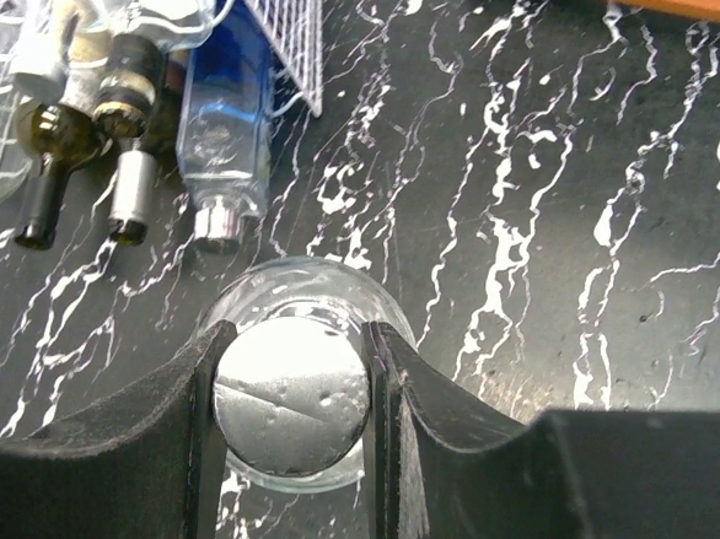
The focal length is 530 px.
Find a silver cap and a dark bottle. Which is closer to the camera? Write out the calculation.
Silver cap: pixel (291, 381), depth ~ 11.4 cm
Dark bottle: pixel (63, 139), depth ~ 44.8 cm
Depths: 11.4 < 44.8
Answer: silver cap
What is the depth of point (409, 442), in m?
0.075
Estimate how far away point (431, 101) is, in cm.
40.2
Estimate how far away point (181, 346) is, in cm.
39.7
